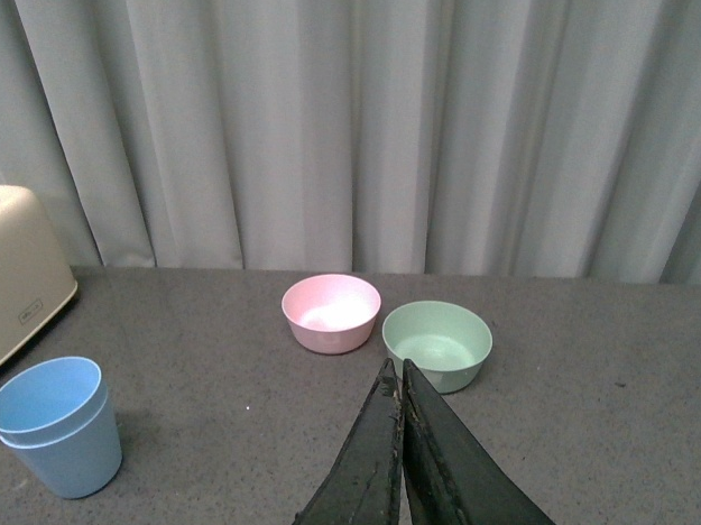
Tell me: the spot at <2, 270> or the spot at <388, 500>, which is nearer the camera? Pretty sure it's the spot at <388, 500>.
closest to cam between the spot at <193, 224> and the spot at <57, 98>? The spot at <57, 98> sits closer.
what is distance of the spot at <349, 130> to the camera Around 23 in.
